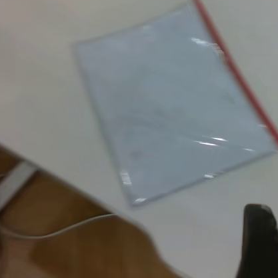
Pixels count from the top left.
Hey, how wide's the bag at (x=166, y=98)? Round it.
23 cm
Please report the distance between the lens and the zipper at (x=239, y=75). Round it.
65 cm
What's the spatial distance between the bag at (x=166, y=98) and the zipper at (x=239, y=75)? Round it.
13 cm
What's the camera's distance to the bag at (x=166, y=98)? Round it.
62 cm
